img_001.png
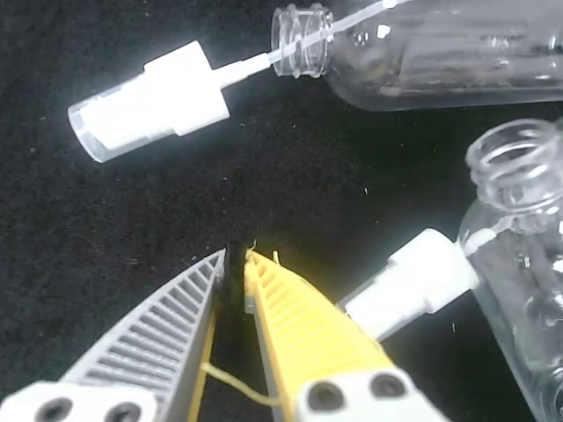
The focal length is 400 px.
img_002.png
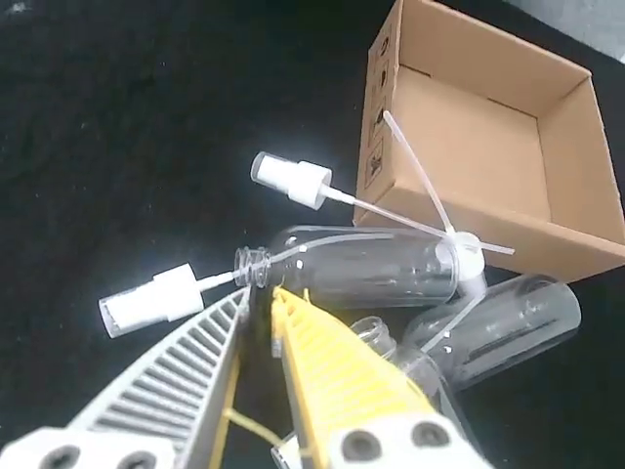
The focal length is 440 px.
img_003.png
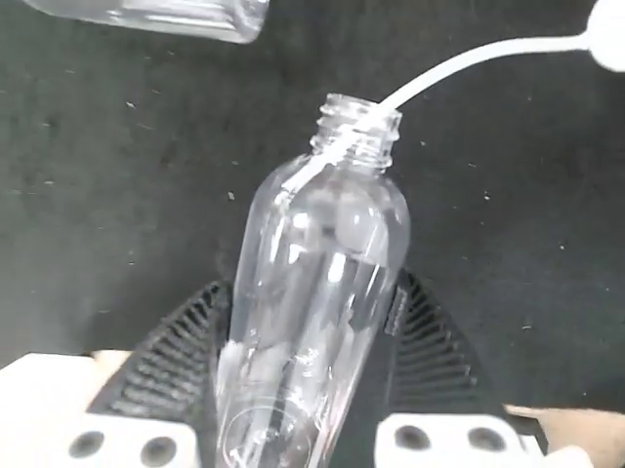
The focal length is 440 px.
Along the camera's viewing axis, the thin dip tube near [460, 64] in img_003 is 15.6 centimetres out.
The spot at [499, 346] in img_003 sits 18.1 centimetres from the camera.
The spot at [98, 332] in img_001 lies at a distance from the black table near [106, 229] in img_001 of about 3.3 centimetres.
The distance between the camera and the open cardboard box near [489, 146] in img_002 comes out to 32.5 centimetres.
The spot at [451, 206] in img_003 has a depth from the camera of 17.0 centimetres.
